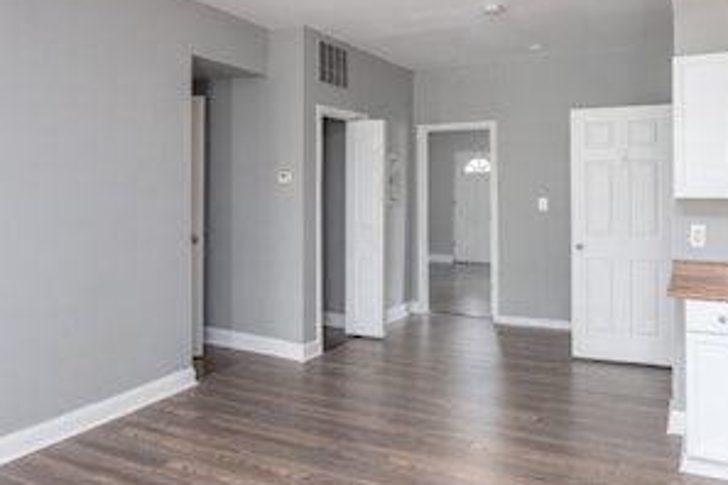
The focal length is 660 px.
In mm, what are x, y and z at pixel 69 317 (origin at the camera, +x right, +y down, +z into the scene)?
(-1657, 404, 3678)

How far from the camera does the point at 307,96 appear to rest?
16.9ft

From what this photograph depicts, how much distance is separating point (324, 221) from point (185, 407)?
2.73 metres

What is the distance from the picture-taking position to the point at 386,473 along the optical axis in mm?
3339

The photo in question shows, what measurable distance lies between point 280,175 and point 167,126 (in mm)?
1204

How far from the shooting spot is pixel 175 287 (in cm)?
440

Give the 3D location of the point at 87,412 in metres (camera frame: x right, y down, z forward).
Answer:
(-1.59, 0.95, 3.81)

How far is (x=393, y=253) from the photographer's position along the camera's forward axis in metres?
6.96

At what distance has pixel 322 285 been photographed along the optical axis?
20.0 feet

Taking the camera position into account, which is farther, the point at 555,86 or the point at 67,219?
the point at 555,86

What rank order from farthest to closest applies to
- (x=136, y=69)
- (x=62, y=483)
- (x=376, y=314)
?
(x=376, y=314)
(x=136, y=69)
(x=62, y=483)

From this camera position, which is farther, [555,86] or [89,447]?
[555,86]

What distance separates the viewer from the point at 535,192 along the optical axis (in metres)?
6.52

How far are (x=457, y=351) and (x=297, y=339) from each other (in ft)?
4.48

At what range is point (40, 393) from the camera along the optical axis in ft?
11.6

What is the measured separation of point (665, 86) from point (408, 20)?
249 cm

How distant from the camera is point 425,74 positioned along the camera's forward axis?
23.1 ft

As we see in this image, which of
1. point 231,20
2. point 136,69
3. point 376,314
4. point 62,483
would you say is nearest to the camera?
point 62,483

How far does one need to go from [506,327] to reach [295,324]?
233 cm

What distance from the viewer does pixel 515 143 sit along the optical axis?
21.6ft

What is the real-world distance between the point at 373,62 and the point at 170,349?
335 centimetres

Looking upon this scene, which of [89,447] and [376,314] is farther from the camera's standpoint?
[376,314]

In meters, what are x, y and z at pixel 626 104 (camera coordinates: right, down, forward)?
(2.39, -1.30, 6.09)
